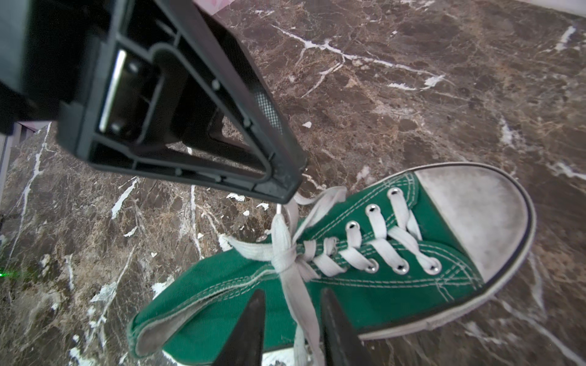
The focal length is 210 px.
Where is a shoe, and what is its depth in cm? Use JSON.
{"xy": [414, 248], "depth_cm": 12.1}
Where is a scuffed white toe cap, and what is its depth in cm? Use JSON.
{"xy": [483, 203], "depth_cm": 12.5}
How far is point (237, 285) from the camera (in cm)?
13.7
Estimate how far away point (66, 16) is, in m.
0.068
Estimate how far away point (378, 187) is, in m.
0.147
